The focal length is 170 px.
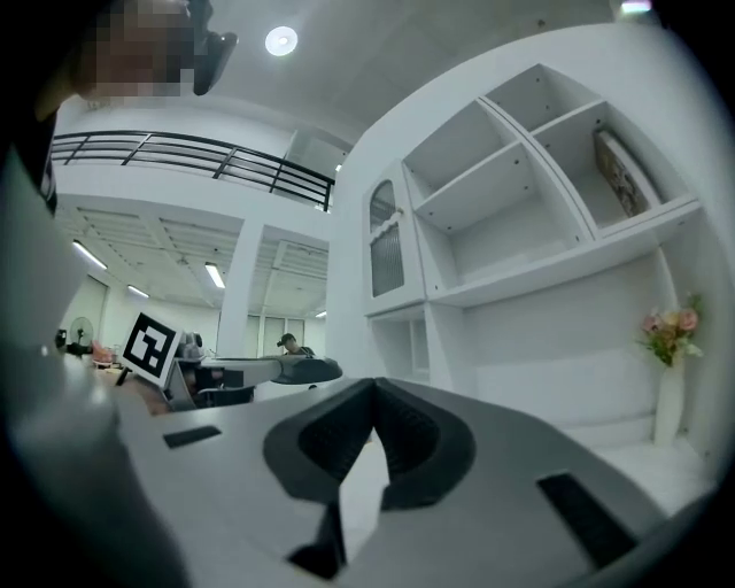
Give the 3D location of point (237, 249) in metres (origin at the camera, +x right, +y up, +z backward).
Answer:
(-1.297, 0.412, -1.395)

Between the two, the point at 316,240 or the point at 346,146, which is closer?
the point at 316,240

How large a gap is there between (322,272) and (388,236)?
105.20 inches

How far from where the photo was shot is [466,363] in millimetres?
526

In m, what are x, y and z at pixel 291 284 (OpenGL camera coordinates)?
(-1.742, 0.181, -3.521)

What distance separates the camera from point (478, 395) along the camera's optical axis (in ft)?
1.68

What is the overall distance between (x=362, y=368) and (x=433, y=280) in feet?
2.80

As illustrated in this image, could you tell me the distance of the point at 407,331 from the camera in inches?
30.56

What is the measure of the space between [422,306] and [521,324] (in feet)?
1.11

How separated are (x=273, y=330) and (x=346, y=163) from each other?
219.88 inches

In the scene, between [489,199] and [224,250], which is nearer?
[489,199]

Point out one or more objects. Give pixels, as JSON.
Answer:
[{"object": "black balcony railing", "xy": [185, 155]}]

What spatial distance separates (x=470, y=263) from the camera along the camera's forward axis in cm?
61.8

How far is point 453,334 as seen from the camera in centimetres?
51.2

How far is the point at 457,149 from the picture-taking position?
579 mm

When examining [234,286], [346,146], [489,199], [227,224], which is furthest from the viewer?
[346,146]

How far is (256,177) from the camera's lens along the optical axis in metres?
1.88

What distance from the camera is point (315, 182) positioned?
2.38 meters
